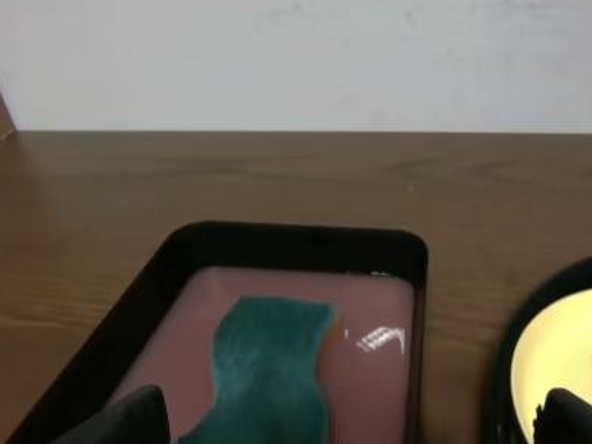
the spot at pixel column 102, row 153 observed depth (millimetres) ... 628
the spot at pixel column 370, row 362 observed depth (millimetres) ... 297
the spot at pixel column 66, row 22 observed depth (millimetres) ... 606
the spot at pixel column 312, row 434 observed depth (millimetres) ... 235
